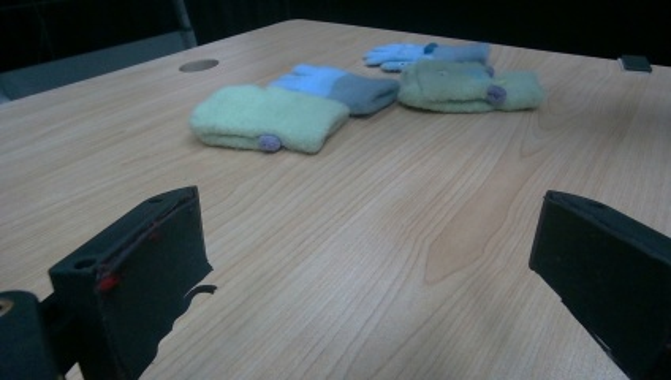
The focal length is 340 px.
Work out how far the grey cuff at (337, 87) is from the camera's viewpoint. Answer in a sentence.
From the lens, the grey cuff at (337, 87) is about 30.9 centimetres away.
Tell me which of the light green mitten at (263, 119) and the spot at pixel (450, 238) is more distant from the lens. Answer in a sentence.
Of the light green mitten at (263, 119) and the spot at pixel (450, 238), the camera is farther from the light green mitten at (263, 119).
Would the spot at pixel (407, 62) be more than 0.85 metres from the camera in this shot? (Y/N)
N
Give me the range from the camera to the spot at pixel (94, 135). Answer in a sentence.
Measured from the camera, the spot at pixel (94, 135) is 29.5 centimetres away.
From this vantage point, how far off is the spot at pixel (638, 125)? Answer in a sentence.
The spot at pixel (638, 125) appears at a camera distance of 25.1 centimetres.
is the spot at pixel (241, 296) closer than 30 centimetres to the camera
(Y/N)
Y
